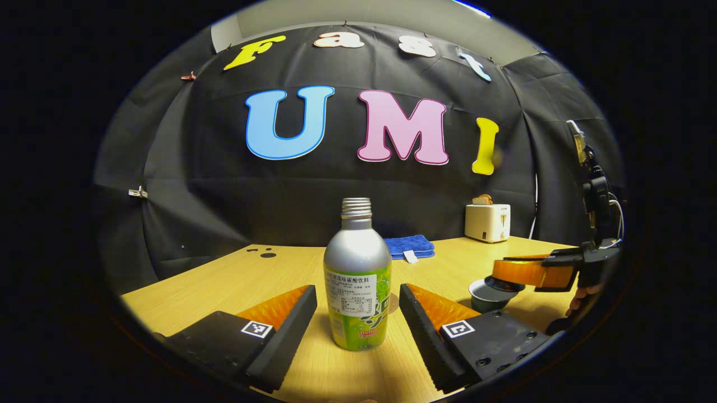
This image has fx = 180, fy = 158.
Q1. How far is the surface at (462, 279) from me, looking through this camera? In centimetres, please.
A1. About 34.4 centimetres

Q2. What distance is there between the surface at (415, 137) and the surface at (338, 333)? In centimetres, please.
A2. About 69.9 centimetres

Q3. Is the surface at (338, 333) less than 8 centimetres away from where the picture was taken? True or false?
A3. False

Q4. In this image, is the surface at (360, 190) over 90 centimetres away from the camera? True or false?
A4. False

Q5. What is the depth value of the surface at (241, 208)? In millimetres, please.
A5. About 582 millimetres

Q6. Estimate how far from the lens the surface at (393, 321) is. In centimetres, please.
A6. About 21.5 centimetres

